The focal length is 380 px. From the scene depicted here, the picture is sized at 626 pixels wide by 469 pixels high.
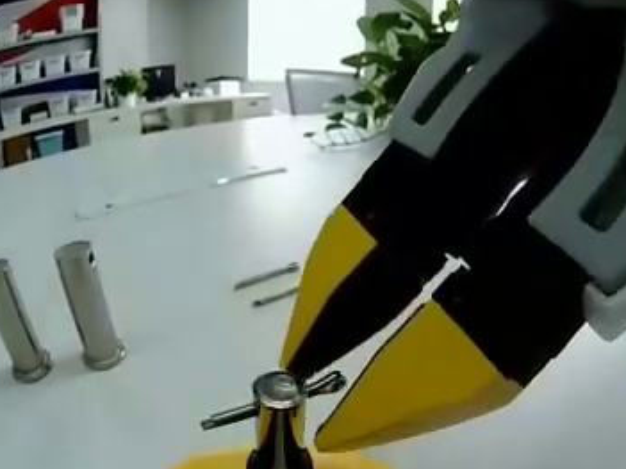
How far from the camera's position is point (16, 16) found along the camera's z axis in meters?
3.383

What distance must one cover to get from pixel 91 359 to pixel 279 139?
2.363ft

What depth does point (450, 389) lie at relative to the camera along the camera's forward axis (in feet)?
0.204

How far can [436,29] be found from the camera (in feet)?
2.402

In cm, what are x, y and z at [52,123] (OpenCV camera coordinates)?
(-230.9, -110.3, 274.6)

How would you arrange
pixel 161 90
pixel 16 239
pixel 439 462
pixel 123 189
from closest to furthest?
pixel 439 462 < pixel 16 239 < pixel 123 189 < pixel 161 90

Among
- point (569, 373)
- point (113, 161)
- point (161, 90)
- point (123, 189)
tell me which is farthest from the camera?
point (161, 90)

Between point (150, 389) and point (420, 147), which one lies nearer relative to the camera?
point (420, 147)

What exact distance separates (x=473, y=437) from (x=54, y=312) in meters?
0.257

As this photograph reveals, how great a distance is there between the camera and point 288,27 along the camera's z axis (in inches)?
152.31

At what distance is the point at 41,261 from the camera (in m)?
0.270

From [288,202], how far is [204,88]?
3.939 meters

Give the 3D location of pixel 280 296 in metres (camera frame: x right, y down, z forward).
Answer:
(-0.020, 0.040, 0.239)

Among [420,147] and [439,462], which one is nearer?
[420,147]

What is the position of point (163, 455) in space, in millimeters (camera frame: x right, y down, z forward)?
(-59, 88, 123)

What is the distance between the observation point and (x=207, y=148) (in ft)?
2.362

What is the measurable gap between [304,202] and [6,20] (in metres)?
5.876

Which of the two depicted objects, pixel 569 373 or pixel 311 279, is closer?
pixel 311 279

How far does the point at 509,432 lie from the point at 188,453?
14.5cm

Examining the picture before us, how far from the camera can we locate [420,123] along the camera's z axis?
9.3 centimetres

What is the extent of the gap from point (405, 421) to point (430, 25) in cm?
87.3

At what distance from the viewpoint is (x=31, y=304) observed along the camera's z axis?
21.0 cm

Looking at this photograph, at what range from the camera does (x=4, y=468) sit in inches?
3.77
